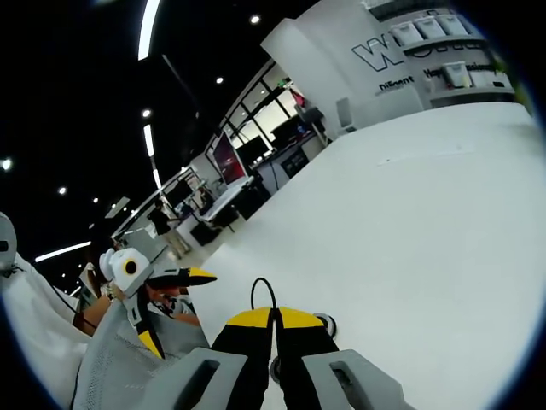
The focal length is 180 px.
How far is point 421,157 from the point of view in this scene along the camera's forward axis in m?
0.33

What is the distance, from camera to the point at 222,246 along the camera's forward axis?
62.4 centimetres

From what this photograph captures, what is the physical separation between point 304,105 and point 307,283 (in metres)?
2.70

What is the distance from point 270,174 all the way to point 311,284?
2.02m

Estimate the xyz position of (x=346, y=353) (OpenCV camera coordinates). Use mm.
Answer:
(27, 51, 50)

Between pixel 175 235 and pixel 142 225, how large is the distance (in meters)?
1.90

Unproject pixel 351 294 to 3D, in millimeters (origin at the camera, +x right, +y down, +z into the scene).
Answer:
(97, 96, 199)

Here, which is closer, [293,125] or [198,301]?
[198,301]

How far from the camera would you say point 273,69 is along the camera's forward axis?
271.6 centimetres

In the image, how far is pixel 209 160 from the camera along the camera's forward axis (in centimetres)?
507.2

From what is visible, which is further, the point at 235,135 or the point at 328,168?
the point at 235,135

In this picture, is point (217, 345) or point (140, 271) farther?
point (140, 271)

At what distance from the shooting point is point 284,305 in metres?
0.25

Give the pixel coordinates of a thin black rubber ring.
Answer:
(262, 295)

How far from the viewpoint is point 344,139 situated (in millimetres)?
935

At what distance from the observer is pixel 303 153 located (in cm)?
230.1

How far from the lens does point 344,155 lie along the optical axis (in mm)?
680

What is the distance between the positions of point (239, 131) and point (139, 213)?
387.9 cm
